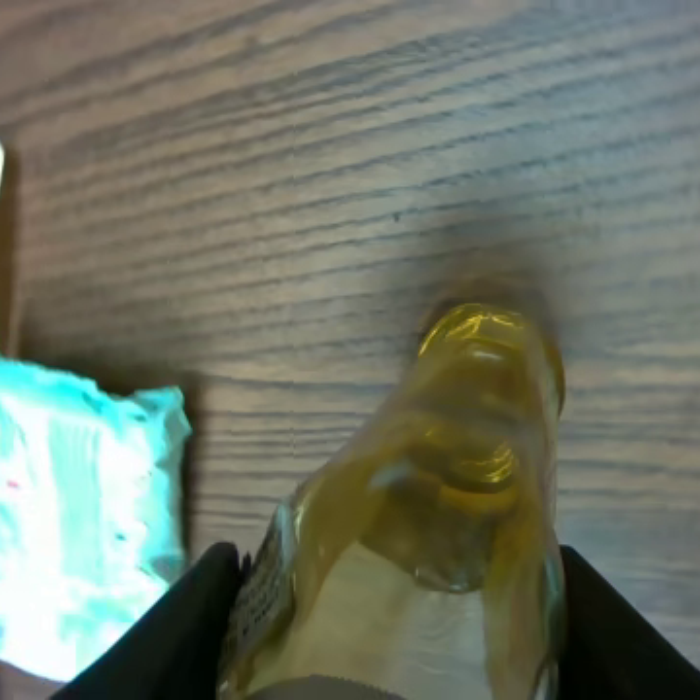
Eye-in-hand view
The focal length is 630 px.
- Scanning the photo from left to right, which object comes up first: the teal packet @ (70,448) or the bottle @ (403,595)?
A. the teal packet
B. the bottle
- A
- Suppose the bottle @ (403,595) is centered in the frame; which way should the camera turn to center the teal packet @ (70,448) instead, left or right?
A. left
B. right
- A
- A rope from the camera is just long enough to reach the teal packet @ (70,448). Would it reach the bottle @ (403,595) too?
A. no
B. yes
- B
